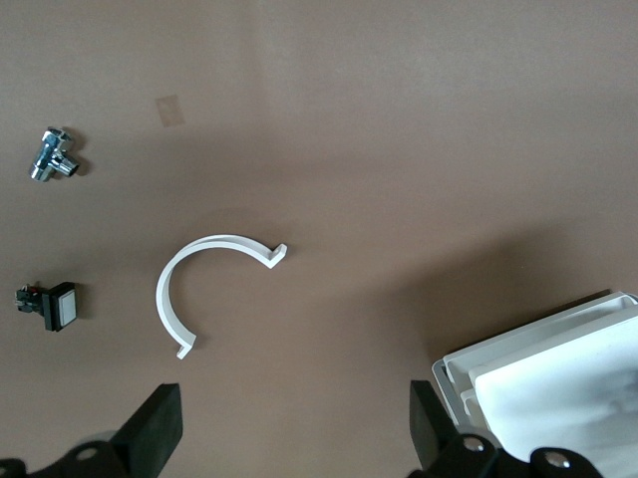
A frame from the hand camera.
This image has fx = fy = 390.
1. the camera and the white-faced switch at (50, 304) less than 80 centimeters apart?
Yes
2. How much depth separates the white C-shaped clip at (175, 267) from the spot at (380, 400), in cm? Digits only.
9.1
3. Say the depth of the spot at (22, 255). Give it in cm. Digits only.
44.8
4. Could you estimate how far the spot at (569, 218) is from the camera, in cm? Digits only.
47.4
